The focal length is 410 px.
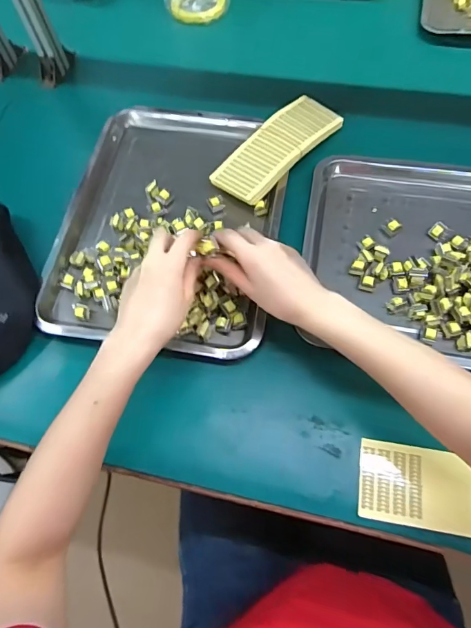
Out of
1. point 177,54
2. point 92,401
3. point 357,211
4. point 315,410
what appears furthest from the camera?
point 177,54

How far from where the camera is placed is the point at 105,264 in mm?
508

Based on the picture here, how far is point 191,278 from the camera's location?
16.51 inches

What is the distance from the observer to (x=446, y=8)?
733 mm

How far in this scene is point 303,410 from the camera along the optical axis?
1.500 feet

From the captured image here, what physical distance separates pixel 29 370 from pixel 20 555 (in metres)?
0.218

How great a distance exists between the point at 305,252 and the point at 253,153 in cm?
17.2

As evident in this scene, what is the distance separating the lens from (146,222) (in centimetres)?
53.1

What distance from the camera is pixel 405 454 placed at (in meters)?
0.426

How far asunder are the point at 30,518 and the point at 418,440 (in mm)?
359

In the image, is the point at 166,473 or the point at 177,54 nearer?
the point at 166,473

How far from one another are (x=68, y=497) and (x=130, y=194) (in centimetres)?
40.2

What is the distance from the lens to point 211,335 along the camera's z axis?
0.493m

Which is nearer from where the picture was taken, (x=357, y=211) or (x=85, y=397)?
(x=85, y=397)

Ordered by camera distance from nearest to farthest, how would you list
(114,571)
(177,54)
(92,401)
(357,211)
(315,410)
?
1. (92,401)
2. (315,410)
3. (357,211)
4. (114,571)
5. (177,54)

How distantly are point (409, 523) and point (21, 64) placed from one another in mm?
918

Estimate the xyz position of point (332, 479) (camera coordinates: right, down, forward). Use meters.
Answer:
(0.100, 0.171, 0.426)

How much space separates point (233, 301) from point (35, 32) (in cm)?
57.0

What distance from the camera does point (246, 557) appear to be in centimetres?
55.5

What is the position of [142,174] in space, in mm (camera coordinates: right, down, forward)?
(-135, -202, 598)

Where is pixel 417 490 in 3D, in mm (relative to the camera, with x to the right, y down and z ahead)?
(182, 176, 412)

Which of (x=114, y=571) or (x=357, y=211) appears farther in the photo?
(x=114, y=571)

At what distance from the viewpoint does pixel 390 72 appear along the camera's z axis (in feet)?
3.218
